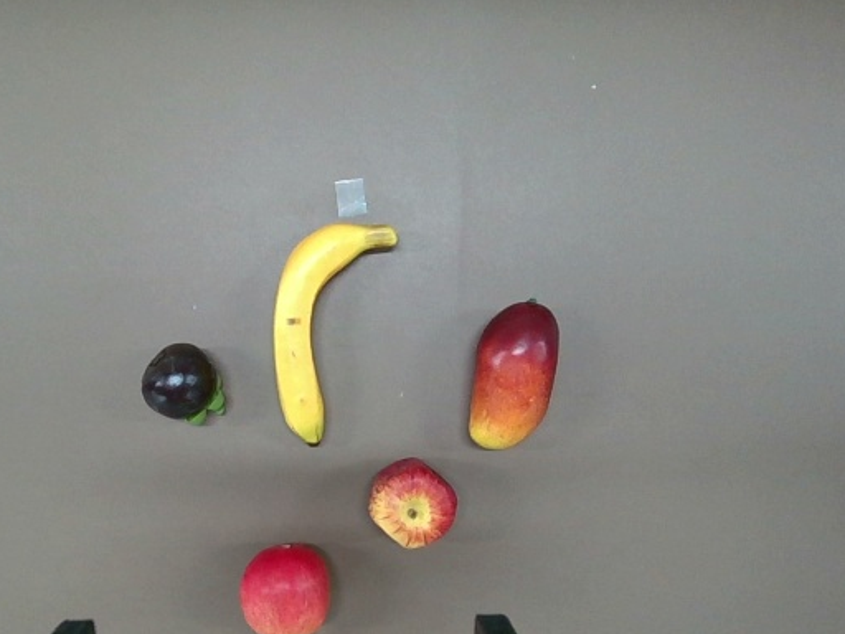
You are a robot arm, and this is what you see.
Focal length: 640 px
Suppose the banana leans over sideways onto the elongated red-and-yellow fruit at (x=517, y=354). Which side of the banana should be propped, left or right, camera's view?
right
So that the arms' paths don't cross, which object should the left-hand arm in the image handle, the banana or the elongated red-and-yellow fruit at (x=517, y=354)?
the banana
